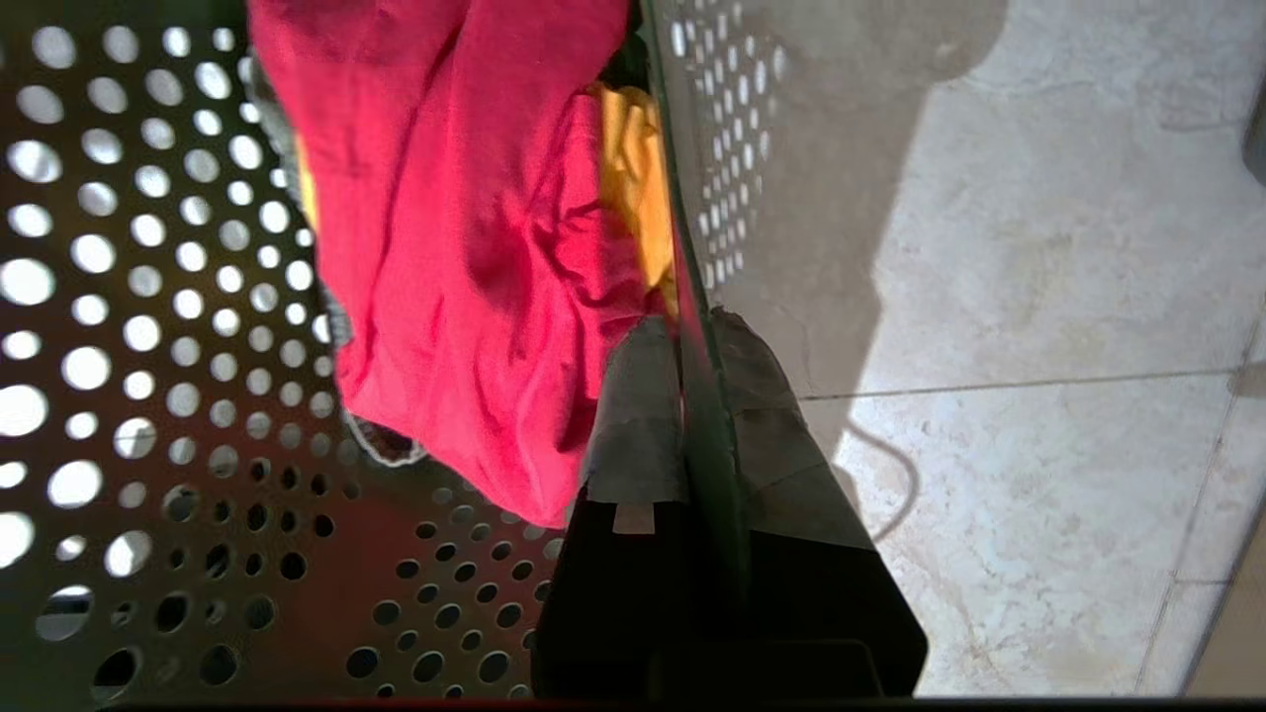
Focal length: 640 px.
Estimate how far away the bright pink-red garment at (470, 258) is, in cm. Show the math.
Real size: about 14.5 cm
Endpoints: (319, 268), (635, 249)
Size in the image = sqrt((635 - 319)^2 + (268 - 249)^2) = 317 px
Depth = focal length * real size / size in the image = 640 * 14.5 / 317 = 29.3 cm
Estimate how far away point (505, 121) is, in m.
0.276
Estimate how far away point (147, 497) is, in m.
0.246
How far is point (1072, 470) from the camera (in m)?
0.490
